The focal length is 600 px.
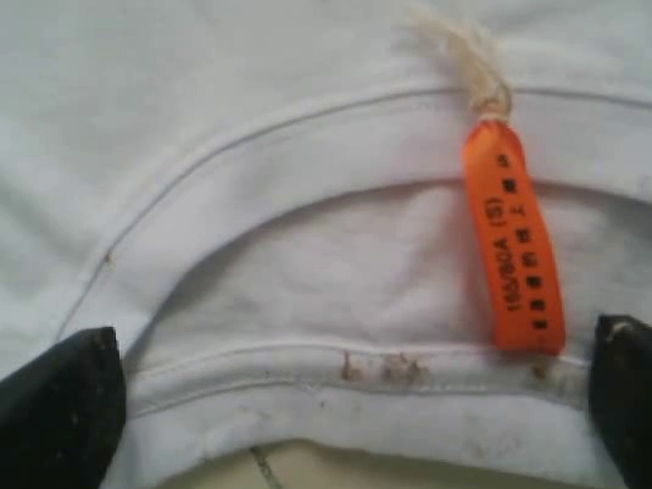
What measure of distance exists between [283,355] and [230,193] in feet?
0.126

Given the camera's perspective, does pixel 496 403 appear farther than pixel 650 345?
Yes

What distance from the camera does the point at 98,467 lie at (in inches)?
4.46

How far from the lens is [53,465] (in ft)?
0.325

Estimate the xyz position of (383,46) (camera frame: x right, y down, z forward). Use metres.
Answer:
(0.012, -0.040, 0.119)

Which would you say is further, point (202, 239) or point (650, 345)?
point (202, 239)

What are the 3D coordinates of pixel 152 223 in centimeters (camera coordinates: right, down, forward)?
(-3.9, -0.5, 13.6)

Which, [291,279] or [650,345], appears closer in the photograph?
[650,345]

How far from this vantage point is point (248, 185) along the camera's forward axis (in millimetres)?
130

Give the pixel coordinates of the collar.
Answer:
(328, 183)

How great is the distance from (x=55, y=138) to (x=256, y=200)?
49mm

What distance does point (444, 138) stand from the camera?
0.120 metres

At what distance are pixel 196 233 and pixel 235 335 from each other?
25mm

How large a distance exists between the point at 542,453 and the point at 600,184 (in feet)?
0.188

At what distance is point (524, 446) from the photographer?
13.0 cm

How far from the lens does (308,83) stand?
0.405ft

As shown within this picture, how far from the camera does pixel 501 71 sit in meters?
0.115

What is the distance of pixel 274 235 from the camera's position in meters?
0.132
